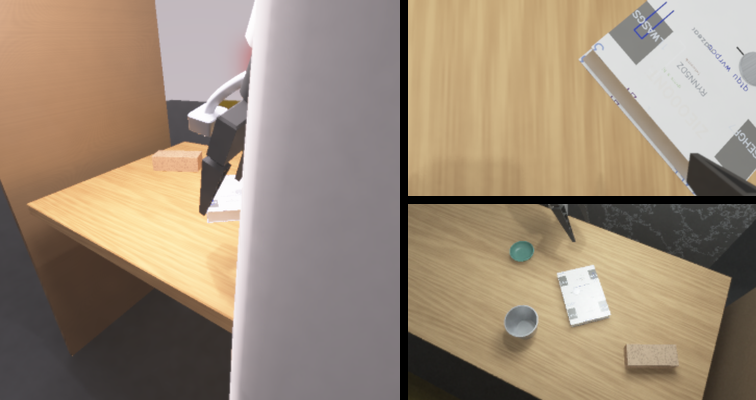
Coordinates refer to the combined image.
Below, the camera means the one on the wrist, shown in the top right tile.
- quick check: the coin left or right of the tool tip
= right
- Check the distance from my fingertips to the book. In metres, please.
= 0.154
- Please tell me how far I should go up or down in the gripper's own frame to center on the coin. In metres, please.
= up 0.009
